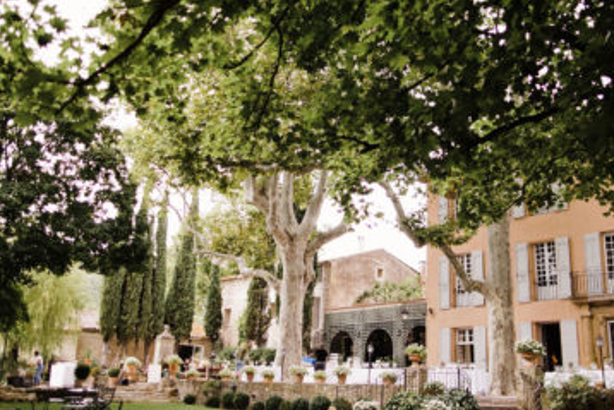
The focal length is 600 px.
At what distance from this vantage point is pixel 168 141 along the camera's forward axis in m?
14.8

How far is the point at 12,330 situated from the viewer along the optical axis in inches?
1023

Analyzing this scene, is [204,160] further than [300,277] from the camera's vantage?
No

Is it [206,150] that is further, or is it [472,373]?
[472,373]

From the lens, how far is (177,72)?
5.91m

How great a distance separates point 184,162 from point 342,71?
758cm

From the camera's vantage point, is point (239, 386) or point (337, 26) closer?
point (337, 26)

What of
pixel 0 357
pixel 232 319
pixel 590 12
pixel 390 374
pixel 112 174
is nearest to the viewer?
pixel 590 12

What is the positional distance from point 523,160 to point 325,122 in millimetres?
3179

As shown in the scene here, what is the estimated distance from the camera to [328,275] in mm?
39478

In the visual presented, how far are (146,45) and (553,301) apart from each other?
19.1 metres

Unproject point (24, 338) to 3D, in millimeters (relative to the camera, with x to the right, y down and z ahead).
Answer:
(-12951, 6131, 29116)

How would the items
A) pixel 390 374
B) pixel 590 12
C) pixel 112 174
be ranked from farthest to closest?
pixel 112 174 > pixel 390 374 > pixel 590 12

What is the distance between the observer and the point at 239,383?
22.5 metres

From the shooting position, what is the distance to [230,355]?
38.1m

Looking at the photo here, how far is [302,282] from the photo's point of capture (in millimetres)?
22920

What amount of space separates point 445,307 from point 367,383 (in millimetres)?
7055

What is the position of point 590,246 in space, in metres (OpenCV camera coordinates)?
(9.64, 1.40, 19.87)

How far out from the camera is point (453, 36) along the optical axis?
555cm

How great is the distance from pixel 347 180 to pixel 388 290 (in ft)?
93.6

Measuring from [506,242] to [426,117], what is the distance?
11141mm

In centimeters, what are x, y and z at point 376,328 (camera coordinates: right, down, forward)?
(373, 654, 3210)

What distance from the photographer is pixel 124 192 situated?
2019cm
